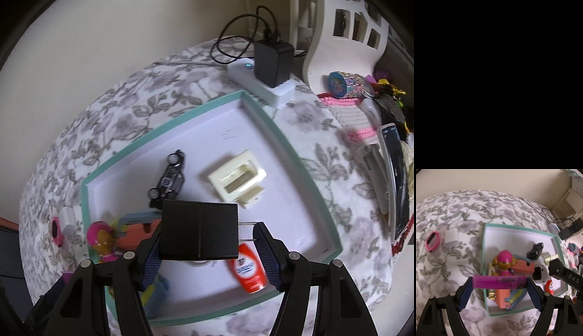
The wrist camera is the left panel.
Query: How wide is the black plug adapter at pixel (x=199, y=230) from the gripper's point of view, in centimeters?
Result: 5.1 cm
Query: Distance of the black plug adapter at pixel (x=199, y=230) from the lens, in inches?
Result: 3.8 in
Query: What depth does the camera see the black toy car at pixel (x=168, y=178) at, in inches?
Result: 6.6 in
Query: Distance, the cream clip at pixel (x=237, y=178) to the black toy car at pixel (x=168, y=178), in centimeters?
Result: 7.2 cm
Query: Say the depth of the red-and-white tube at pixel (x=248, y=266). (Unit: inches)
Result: 5.2 in
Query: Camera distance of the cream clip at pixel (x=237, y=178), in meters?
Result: 0.160 m
